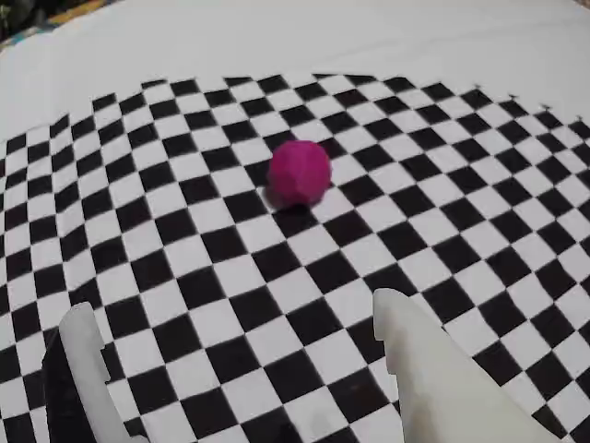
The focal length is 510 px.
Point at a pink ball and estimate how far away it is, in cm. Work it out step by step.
Position in the image: (300, 171)
Edges: (268, 172), (330, 172)
Span in pixels = 330 − 268 = 62 px
Physical span ≈ 3.2 cm
Distance = focal length × physical span ÷ span in pixels = 510 × 3.2 ÷ 62 = 26.3 cm
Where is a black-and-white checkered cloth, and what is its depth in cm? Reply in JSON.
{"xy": [230, 300], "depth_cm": 23.0}
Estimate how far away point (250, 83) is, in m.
0.35
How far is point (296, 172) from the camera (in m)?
0.25
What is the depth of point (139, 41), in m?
0.39
